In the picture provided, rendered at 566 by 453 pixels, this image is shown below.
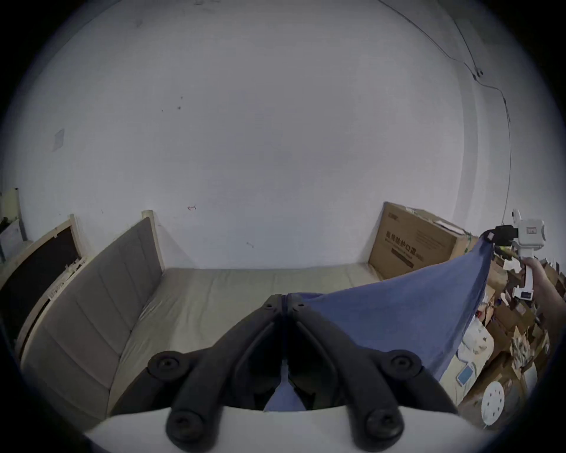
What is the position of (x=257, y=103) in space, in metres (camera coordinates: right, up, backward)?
(-0.129, 0.627, -0.695)

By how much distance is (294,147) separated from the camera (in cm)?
82.0

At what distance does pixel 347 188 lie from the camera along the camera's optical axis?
3.183 feet

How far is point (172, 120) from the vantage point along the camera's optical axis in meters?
0.628

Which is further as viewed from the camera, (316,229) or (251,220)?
(316,229)

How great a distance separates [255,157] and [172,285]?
83.3 centimetres

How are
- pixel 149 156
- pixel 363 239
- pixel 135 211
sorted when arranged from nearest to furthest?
pixel 149 156, pixel 135 211, pixel 363 239

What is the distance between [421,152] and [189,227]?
1762 mm

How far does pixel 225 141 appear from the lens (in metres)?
0.740

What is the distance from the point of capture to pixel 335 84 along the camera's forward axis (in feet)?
2.318

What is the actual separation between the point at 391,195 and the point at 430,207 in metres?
0.590

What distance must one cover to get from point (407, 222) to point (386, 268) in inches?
14.54

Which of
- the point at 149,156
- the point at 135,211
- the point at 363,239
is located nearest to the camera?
the point at 149,156

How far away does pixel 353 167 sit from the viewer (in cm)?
92.3

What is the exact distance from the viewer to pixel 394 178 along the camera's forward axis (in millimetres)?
1001

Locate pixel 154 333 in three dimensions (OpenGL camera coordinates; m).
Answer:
(-0.544, -0.450, -0.472)

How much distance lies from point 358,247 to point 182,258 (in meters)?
1.216

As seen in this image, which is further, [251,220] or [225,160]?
[251,220]

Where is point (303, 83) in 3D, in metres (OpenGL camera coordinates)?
(0.108, 0.776, -0.683)

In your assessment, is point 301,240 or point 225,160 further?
point 301,240

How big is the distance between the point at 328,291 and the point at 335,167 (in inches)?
28.08

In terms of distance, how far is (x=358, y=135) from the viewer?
2.798ft

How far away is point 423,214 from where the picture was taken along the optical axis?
985 mm
